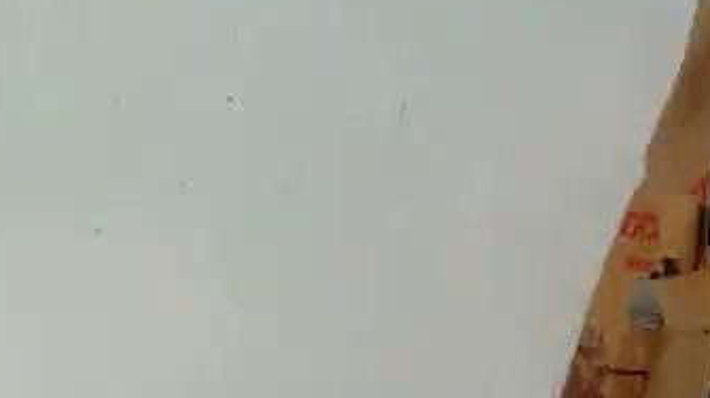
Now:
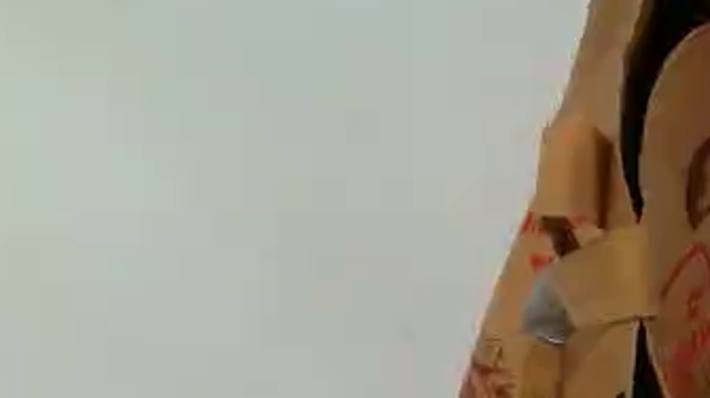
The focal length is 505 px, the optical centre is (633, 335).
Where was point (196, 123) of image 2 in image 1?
[241, 390]
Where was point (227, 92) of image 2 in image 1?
[269, 345]
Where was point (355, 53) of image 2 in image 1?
[405, 265]
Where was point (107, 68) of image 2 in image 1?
[130, 349]
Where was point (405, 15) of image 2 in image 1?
[455, 205]
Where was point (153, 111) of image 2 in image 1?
[191, 386]
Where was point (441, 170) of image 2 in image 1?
[536, 378]
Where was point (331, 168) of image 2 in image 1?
out of view
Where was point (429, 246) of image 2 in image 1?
out of view
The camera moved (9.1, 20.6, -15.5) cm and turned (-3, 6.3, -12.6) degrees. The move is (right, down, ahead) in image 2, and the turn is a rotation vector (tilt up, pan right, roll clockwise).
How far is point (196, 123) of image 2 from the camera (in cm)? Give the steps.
Match in image 1: (241, 390)
Lens distortion: too large to triangulate
Depth by eye ≈ 63.8 cm
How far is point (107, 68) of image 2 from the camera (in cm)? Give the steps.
Match in image 1: (130, 349)
Lens distortion: too large to triangulate
Depth by eye ≈ 62.1 cm
